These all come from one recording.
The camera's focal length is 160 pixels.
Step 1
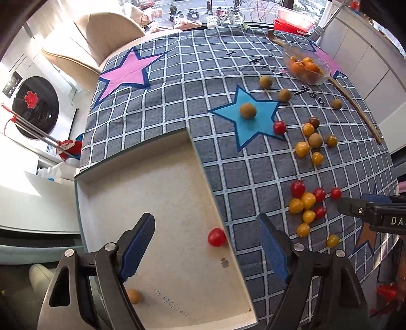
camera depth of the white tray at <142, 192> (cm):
21.8
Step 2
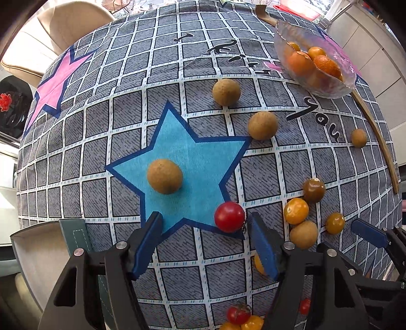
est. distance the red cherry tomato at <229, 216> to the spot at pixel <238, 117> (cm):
9.0
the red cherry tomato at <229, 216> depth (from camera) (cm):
10.5
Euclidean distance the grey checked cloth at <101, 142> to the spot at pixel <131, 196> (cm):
6.8
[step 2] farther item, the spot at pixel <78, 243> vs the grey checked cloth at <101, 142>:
grey checked cloth at <101, 142>
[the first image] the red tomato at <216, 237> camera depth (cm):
17.8
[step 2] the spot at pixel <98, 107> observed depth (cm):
13.5
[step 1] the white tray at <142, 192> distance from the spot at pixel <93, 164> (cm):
12.8
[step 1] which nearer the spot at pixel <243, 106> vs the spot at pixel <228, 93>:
spot at pixel <243, 106>
